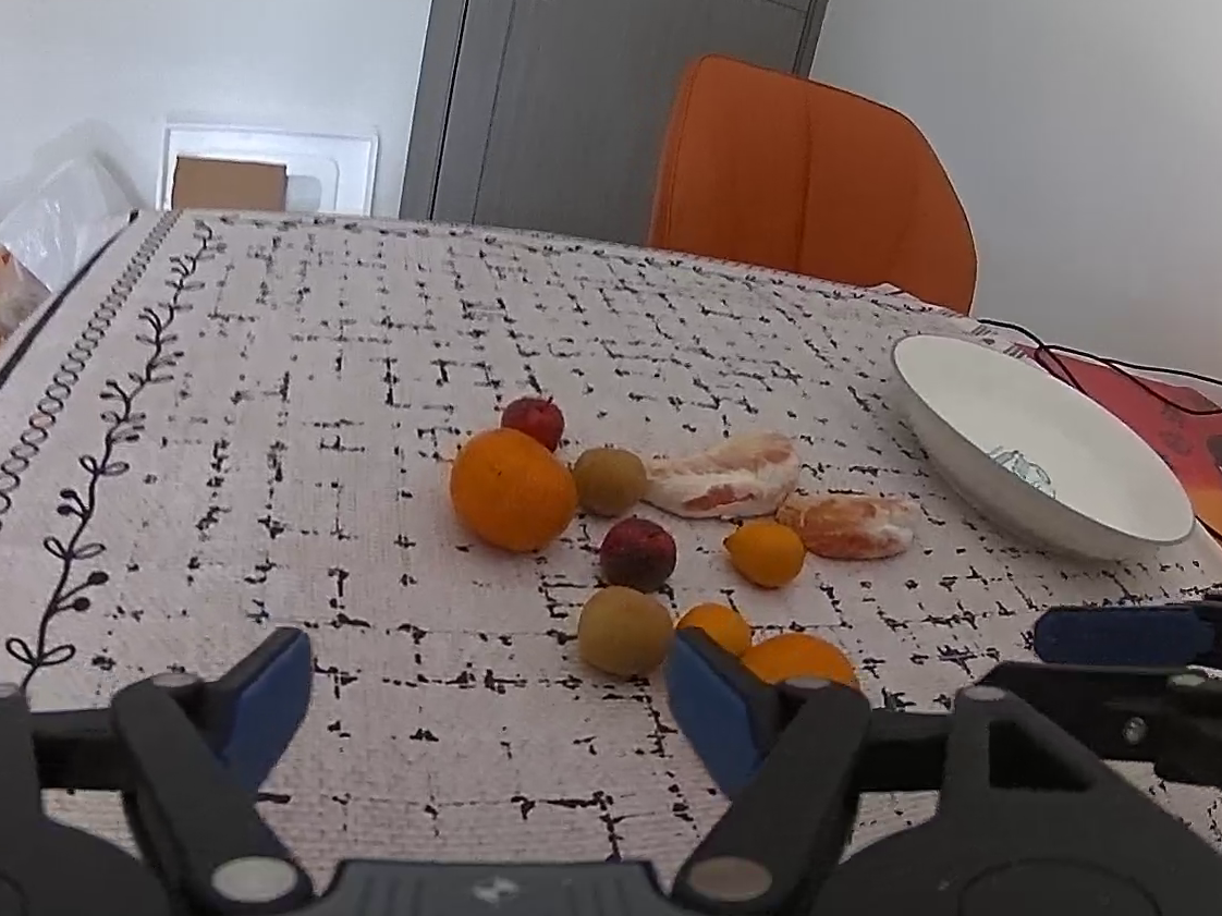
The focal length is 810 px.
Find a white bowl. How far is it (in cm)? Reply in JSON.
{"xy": [1043, 458], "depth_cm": 40.8}
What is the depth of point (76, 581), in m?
0.218
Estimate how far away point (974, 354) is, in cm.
44.4
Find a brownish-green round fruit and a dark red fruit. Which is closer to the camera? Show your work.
Brownish-green round fruit: pixel (625, 630), depth ≈ 22.3 cm
Dark red fruit: pixel (638, 551), depth ≈ 25.9 cm
Comparison: 22.3 < 25.9
Answer: brownish-green round fruit
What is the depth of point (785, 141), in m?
0.841
